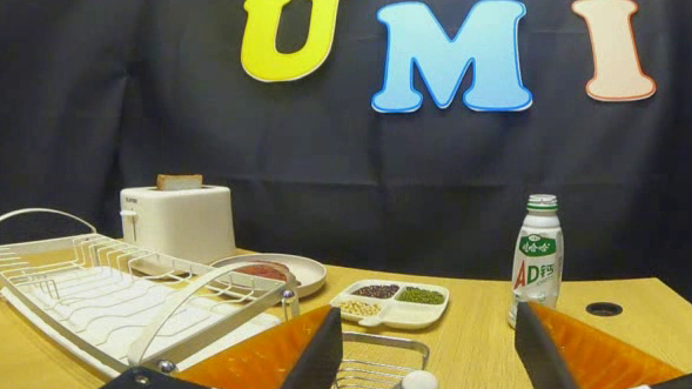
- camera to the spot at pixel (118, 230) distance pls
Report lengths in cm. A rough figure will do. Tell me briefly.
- Somewhere near 98 cm.
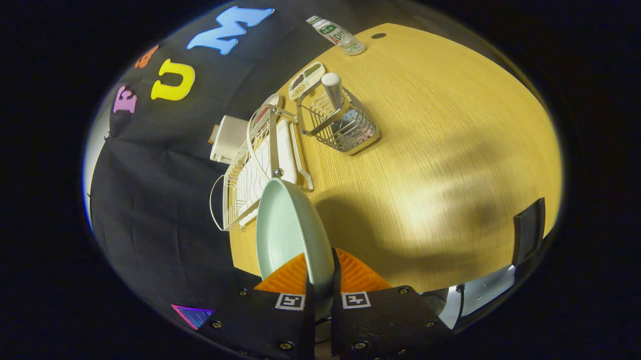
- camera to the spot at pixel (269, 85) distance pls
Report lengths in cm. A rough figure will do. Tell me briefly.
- Somewhere near 58 cm.
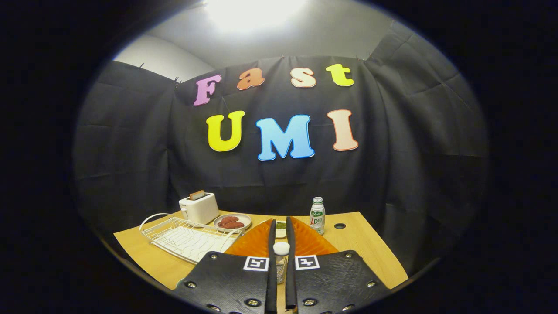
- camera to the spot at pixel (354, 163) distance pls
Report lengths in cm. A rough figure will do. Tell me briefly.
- Somewhere near 74 cm.
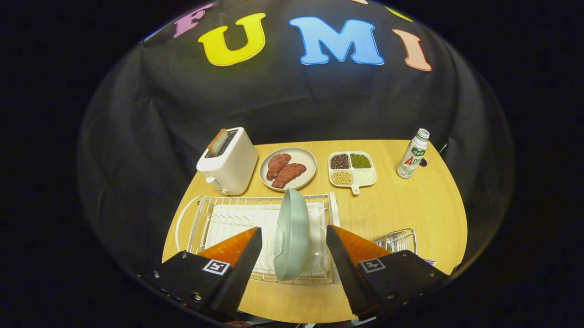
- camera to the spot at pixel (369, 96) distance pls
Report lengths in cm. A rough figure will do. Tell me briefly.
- Somewhere near 47 cm.
